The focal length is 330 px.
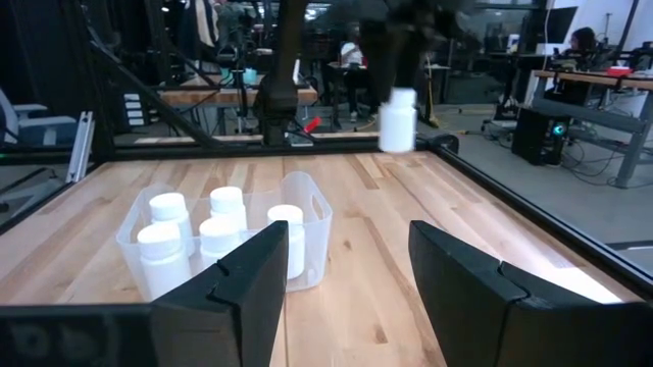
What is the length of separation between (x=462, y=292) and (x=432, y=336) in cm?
25.2

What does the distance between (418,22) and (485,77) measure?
5.301 meters

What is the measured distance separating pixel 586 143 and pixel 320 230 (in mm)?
4030

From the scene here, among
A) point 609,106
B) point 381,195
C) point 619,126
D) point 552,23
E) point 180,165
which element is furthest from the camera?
point 552,23

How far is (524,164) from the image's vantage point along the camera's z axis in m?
3.236

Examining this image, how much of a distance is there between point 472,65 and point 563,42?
1.570m

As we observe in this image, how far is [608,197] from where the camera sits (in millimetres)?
2565

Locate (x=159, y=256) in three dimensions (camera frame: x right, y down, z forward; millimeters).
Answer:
(-140, 62, 281)

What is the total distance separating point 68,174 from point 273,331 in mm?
695

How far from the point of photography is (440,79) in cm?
484.3

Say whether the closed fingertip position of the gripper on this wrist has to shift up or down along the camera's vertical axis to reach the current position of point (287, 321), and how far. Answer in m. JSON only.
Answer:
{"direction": "down", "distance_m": 0.109}

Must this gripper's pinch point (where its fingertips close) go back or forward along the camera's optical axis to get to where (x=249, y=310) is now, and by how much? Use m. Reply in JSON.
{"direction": "back", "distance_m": 0.045}

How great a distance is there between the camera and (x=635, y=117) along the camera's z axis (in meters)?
2.570

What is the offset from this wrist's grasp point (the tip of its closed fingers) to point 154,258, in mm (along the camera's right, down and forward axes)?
(-154, 45, 171)

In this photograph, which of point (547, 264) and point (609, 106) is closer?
point (547, 264)

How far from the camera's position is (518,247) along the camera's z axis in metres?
0.421

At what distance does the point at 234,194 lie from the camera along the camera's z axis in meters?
0.315

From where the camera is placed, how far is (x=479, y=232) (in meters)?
0.457

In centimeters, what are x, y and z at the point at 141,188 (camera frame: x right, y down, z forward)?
(-32.2, 0.8, 58.3)

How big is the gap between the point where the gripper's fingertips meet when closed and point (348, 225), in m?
0.366

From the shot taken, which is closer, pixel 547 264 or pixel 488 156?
pixel 547 264

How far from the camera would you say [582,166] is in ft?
10.335

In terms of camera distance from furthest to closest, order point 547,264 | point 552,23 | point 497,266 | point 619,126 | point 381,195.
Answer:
point 552,23 → point 619,126 → point 381,195 → point 547,264 → point 497,266

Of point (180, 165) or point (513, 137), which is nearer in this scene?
point (180, 165)

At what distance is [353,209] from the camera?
0.519m

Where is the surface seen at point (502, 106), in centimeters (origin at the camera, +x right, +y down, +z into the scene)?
(219.1, -94.8, 403.2)

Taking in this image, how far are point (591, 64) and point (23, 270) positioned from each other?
405.8 cm
